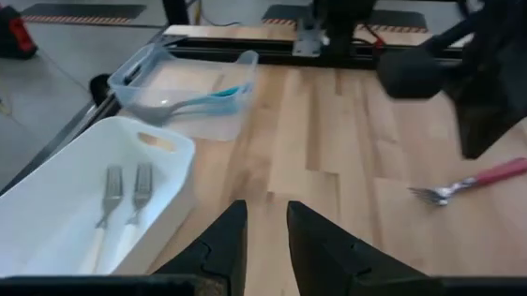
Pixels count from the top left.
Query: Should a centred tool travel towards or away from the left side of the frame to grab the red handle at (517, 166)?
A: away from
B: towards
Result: A
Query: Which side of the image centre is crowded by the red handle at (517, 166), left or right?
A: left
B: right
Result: B
